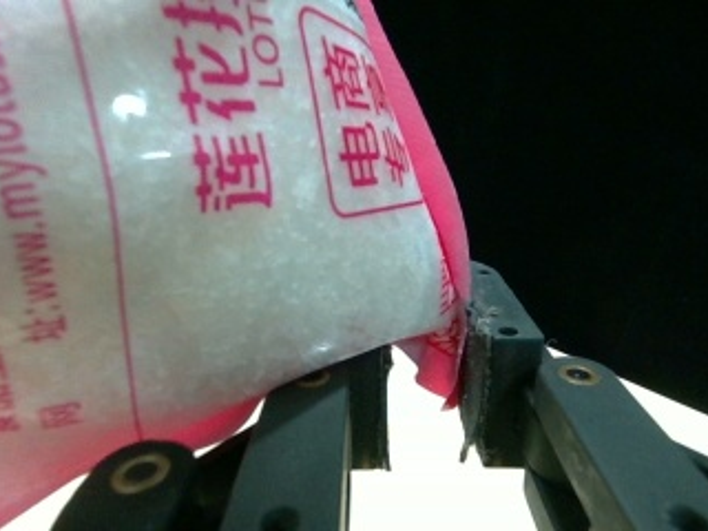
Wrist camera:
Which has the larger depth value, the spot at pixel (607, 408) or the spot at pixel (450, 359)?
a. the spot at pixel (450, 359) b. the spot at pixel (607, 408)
a
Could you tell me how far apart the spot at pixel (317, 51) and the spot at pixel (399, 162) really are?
20 millimetres.
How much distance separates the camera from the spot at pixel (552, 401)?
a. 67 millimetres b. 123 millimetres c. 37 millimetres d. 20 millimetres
a
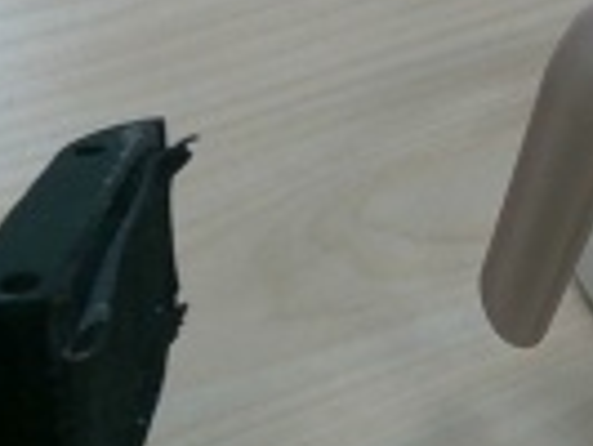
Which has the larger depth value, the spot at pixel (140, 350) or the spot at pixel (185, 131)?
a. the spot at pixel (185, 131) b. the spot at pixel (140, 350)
a
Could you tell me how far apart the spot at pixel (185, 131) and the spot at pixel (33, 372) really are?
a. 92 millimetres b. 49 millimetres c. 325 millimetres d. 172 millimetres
d
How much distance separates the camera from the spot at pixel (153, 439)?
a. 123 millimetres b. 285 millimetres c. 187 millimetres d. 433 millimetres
c
